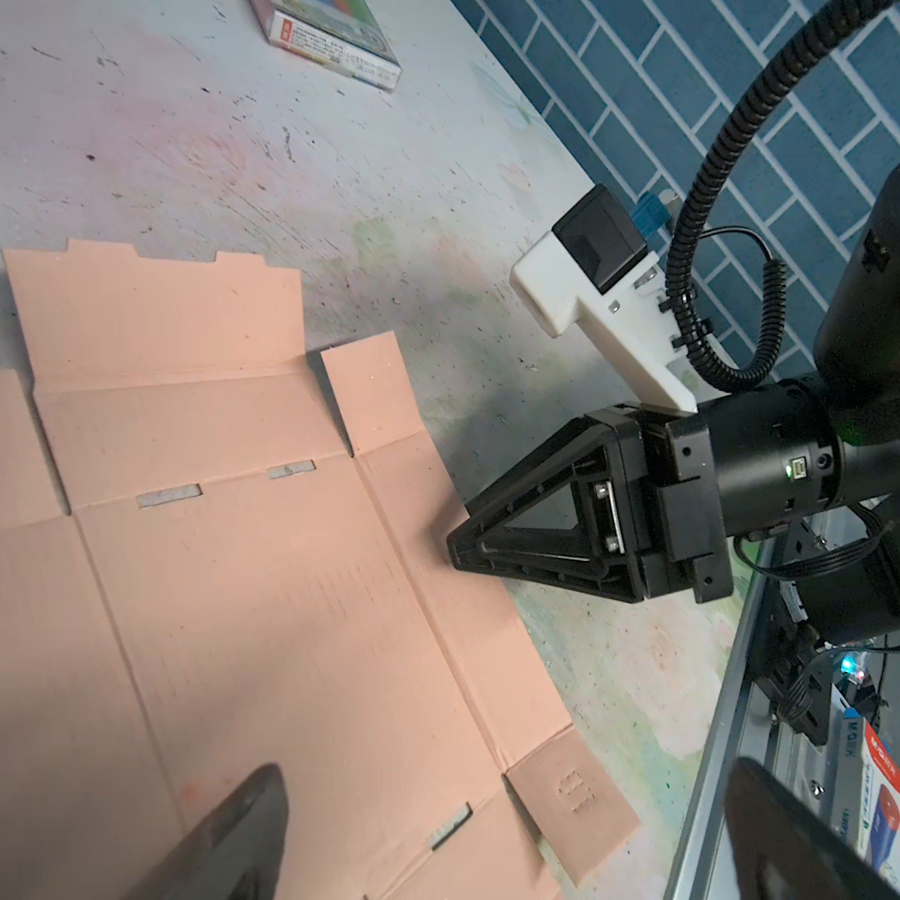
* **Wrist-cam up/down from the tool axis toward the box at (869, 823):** Down.
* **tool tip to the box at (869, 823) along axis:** 5.0 inches.
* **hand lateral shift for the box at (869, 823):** 8.9 inches to the right.
